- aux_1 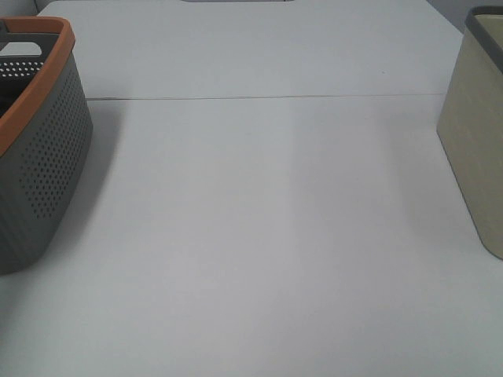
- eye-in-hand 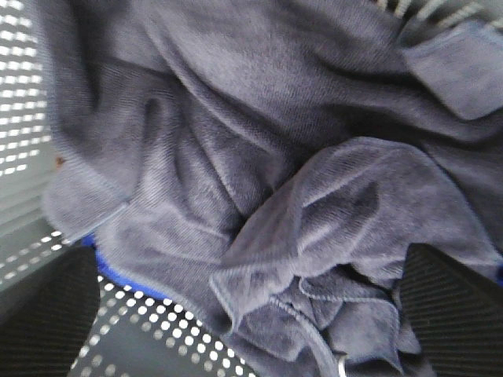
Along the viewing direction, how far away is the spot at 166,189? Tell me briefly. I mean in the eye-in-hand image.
Approximately 0.221 m.

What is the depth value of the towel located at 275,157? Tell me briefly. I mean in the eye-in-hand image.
Close to 0.217 m.

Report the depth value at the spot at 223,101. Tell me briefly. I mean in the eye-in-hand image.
Around 0.216 m.

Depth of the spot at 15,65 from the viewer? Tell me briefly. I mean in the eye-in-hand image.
Looks like 0.252 m.

